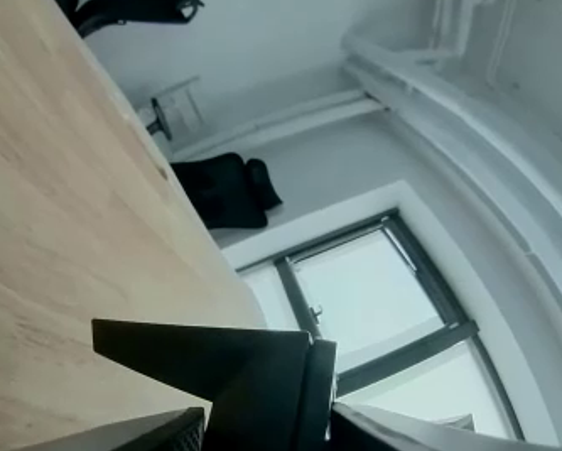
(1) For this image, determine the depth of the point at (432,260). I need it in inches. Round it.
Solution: Approximately 60 inches
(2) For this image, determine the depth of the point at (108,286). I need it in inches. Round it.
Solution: Approximately 6 inches
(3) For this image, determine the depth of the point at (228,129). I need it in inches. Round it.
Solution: Approximately 74 inches
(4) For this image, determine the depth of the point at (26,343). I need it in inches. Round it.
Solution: Approximately 3 inches
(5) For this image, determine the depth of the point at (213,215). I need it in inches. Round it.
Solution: Approximately 53 inches
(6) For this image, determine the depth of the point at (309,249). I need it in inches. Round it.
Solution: Approximately 68 inches
